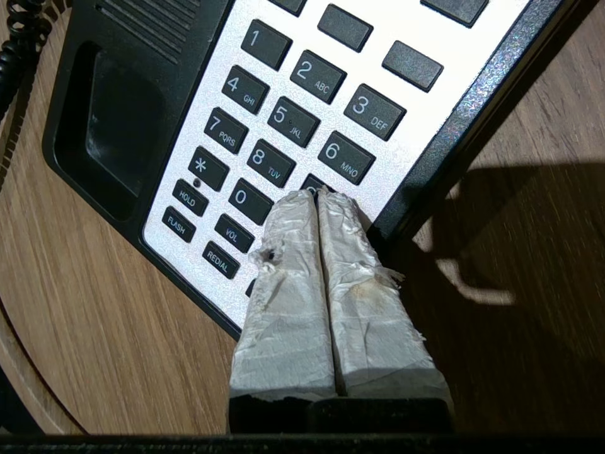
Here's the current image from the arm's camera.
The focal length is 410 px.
If I'm looking through this camera, how far away is the point at (568, 77)? Reply in plain English.
Answer:
From where the picture was taken, the point at (568, 77) is about 12.4 cm away.
Estimate how far from the lens the keys @ (290, 119) is. Reply in plain English.
Answer:
The distance from the camera to the keys @ (290, 119) is 12.1 cm.
distance from camera to the point at (496, 215)? Reply in plain English.
Answer:
Seen from the camera, the point at (496, 215) lies at a depth of 13.8 cm.
Pick the farther one: the point at (412, 388) or the point at (508, 120). Reply in plain English.
Answer:
Between the point at (412, 388) and the point at (508, 120), the object deeper in the scene is the point at (508, 120).
